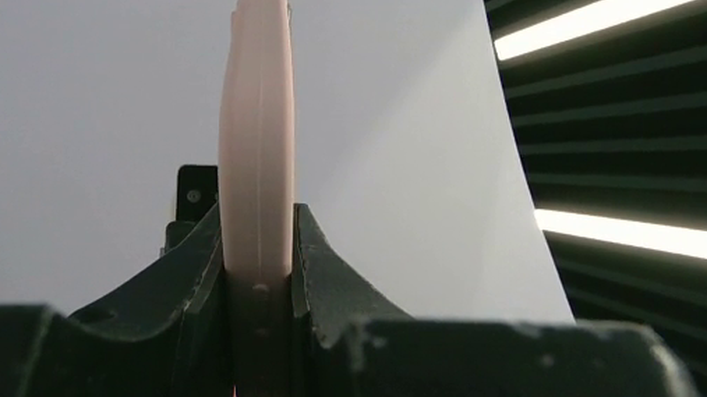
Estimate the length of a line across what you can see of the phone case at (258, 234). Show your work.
Real size: about 1.1 cm
Edges: (222, 234), (292, 235)
Size in the image = sqrt((292 - 222)^2 + (235 - 234)^2) = 70 px
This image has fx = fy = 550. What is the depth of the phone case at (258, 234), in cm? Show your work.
Distance from the camera = focal length * real size / size in the image = 550 * 1.1 / 70 = 8.6 cm
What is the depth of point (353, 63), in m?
0.89
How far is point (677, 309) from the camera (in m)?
2.16
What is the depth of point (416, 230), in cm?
90.9
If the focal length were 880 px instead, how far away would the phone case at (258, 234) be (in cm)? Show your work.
Distance from the camera = focal length * real size / size in the image = 880 * 1.1 / 70 = 13.8 cm
